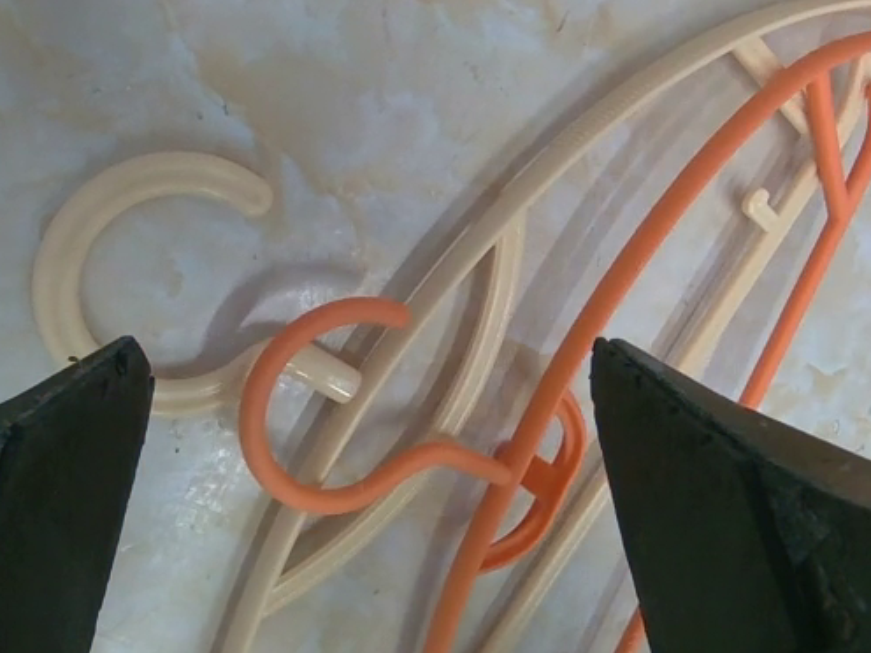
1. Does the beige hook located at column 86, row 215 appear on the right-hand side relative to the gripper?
No
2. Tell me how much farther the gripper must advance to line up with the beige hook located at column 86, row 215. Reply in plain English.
The along-axis distance from the fingertips to the beige hook located at column 86, row 215 works out to 0.040 meters.
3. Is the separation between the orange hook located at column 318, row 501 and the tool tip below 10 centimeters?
Yes
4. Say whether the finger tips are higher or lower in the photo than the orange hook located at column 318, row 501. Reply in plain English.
In the photo, the finger tips appear higher than the orange hook located at column 318, row 501.
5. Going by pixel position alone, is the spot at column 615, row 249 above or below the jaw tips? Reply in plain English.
The spot at column 615, row 249 appears above the jaw tips in the image.
